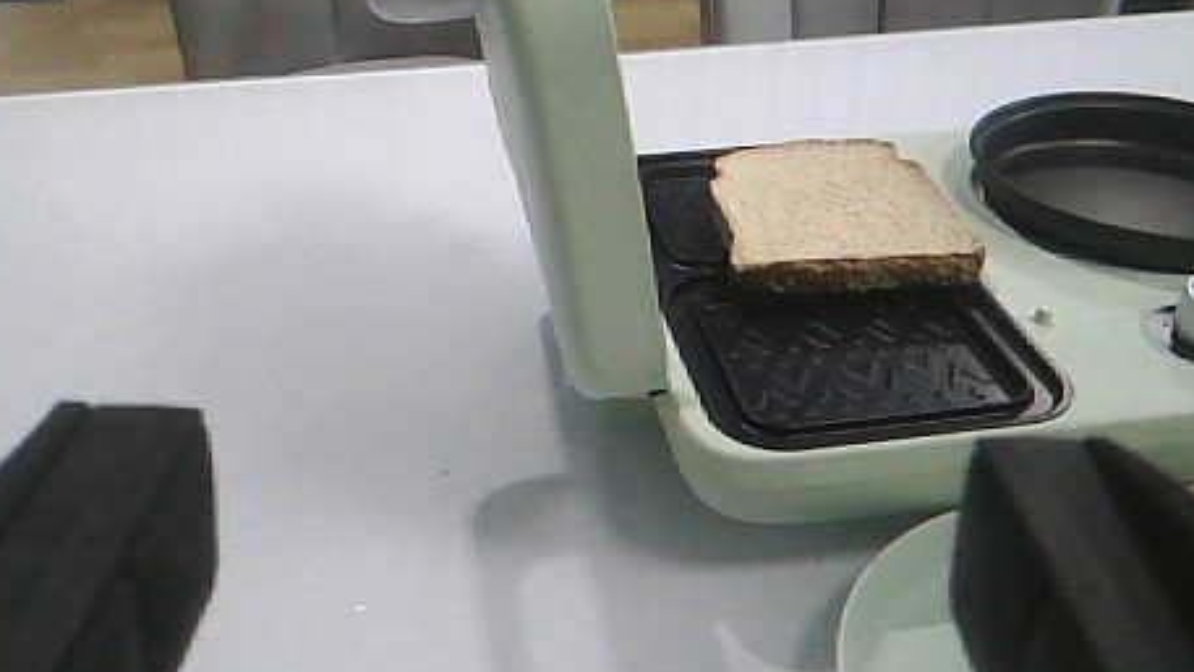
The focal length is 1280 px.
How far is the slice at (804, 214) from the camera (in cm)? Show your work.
Physical size: about 10.5 cm
Edges: (719, 214), (957, 214)
Apparent size = 957 - 719 = 238 px
Depth = focal length * physical size / apparent size = 1280 * 10.5 / 238 = 56.5 cm
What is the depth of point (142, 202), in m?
0.749
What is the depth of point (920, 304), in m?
0.532
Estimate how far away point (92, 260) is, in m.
0.686
